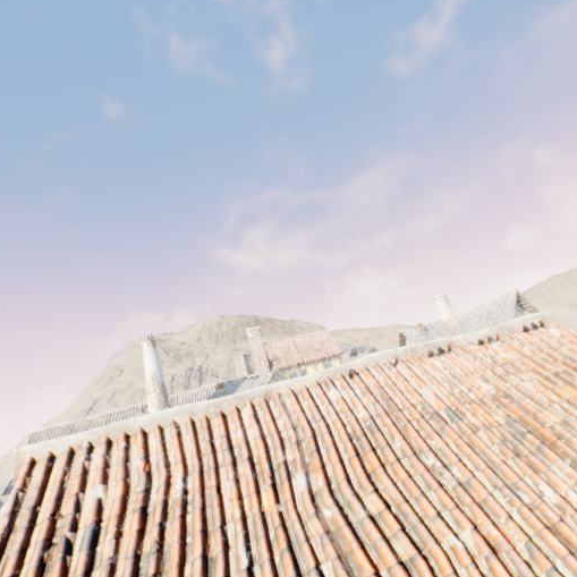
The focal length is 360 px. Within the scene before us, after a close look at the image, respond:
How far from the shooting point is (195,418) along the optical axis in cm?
449

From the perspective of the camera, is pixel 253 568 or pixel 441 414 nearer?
pixel 253 568

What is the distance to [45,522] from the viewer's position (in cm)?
336

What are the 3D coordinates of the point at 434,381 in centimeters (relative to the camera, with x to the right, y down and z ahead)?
(198, 129, 467)

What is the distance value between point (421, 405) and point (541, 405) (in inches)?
57.6

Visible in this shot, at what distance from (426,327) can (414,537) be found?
31.2 m

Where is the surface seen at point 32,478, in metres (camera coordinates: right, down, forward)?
(-2.68, 2.05, 3.90)

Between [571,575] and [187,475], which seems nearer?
[571,575]

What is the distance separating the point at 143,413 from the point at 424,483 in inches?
879

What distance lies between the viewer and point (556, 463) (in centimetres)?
340

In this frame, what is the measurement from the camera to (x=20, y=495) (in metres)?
3.68

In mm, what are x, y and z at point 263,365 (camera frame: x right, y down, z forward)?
(-2294, 7843, 35031)

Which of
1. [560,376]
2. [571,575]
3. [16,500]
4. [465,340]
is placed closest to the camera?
[571,575]

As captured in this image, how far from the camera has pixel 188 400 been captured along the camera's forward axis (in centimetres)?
2300

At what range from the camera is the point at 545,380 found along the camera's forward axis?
457cm

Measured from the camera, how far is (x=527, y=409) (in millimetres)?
4119

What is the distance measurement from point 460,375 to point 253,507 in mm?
3164

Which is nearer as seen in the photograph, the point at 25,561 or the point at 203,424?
the point at 25,561

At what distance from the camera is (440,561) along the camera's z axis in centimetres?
269

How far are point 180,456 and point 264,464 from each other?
0.94 metres

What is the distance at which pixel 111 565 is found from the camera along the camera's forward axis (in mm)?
2959

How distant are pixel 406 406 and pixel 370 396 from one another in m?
0.46

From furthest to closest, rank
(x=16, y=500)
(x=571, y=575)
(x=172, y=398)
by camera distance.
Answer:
(x=172, y=398) > (x=16, y=500) > (x=571, y=575)
